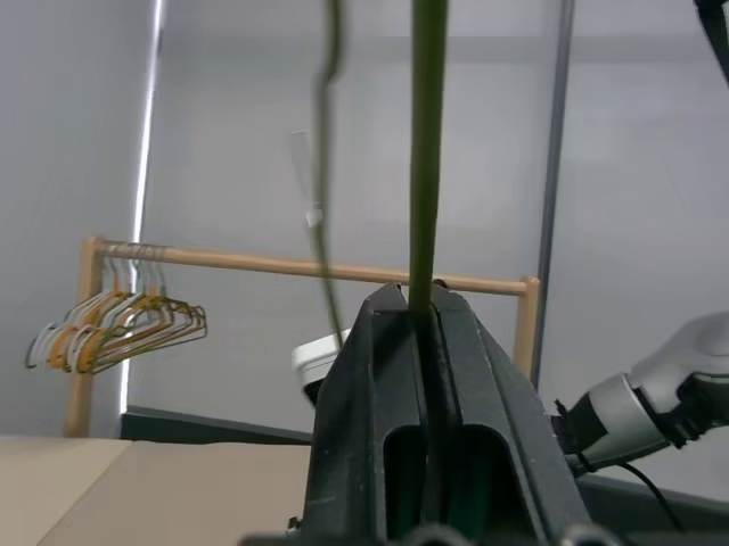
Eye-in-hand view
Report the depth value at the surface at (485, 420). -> around 6.2 cm
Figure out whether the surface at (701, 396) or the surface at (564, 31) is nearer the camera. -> the surface at (701, 396)
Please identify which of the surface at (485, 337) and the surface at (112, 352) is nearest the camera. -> the surface at (485, 337)
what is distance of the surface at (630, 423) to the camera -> around 35.2 cm
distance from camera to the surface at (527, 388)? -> around 6.8 cm
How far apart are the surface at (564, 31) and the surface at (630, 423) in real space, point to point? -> around 134.5 cm
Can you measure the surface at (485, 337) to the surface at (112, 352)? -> around 71.3 cm
